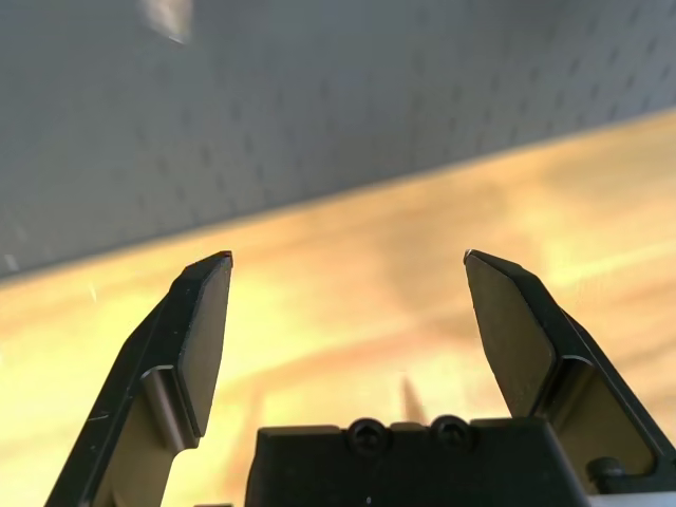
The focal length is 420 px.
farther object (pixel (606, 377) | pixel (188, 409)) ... pixel (188, 409)
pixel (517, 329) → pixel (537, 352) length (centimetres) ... 1.1
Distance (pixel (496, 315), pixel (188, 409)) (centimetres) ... 7.9
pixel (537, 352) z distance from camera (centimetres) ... 8.4
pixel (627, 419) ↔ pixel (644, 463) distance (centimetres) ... 0.6
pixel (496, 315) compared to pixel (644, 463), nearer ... pixel (644, 463)
